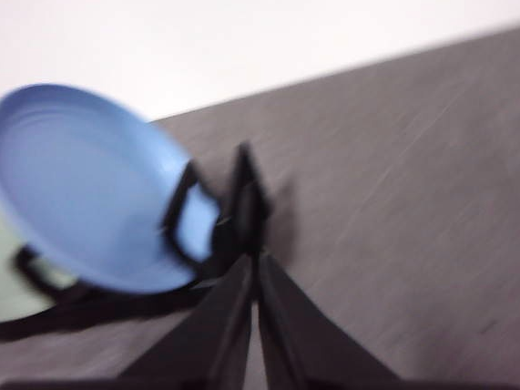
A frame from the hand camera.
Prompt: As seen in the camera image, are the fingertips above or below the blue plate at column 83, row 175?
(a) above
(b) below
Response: (b) below

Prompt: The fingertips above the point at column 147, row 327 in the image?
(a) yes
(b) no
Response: (a) yes

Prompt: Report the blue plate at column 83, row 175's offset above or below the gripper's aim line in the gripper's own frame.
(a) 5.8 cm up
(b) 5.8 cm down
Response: (b) 5.8 cm down

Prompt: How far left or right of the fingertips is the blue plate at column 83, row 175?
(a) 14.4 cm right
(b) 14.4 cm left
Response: (b) 14.4 cm left

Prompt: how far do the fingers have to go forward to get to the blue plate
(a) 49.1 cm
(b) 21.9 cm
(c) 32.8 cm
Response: (b) 21.9 cm

